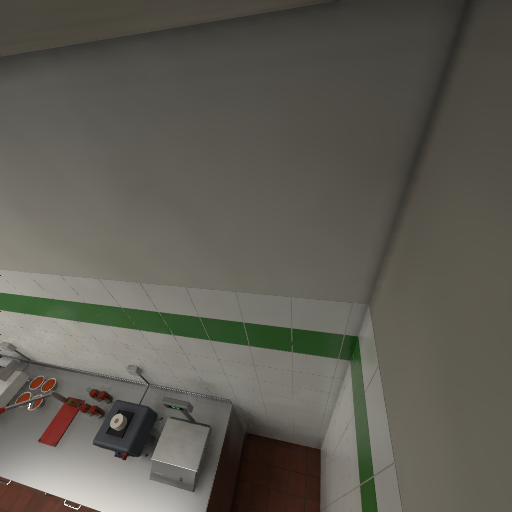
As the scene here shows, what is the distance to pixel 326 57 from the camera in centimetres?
40.1

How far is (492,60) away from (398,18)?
15.7 cm

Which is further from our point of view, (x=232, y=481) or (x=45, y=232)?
(x=232, y=481)

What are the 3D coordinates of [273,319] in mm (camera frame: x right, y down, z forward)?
(69, 249, 953)

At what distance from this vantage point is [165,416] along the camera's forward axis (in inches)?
70.45

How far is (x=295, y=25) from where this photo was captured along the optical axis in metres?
0.383

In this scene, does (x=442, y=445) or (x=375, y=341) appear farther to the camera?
(x=375, y=341)

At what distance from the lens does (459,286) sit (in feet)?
1.045

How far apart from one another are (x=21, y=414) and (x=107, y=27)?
2.774 meters

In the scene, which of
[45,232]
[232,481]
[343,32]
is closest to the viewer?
[343,32]

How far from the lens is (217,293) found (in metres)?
0.912

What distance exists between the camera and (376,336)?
681 millimetres

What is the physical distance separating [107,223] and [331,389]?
130.0 cm

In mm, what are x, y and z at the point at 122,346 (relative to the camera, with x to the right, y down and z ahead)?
(-818, 554, 1489)

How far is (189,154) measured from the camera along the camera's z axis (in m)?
0.564

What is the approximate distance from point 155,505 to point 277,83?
2152mm

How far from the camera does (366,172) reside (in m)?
0.511

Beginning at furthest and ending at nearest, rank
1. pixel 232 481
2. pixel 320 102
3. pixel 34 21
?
pixel 232 481 → pixel 320 102 → pixel 34 21

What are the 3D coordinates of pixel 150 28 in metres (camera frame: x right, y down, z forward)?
(-0.160, -0.346, 0.369)

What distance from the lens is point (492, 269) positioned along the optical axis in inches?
10.34

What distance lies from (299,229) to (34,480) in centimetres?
239.4

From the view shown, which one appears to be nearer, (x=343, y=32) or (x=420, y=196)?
(x=343, y=32)

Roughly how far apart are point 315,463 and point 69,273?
2494mm
